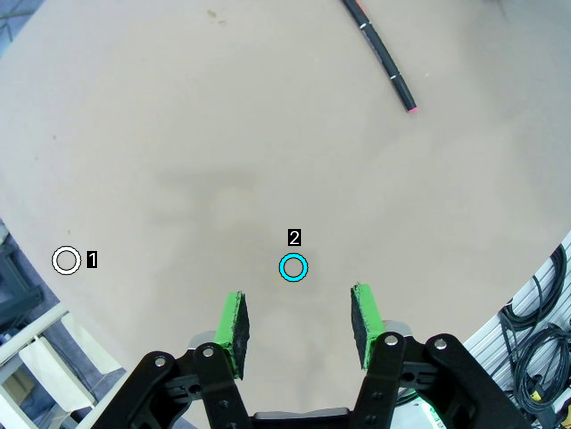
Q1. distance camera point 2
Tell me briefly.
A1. Around 289 millimetres.

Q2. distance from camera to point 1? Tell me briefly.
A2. Roughly 281 millimetres.

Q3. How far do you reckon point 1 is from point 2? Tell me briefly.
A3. That's roughly 235 millimetres.

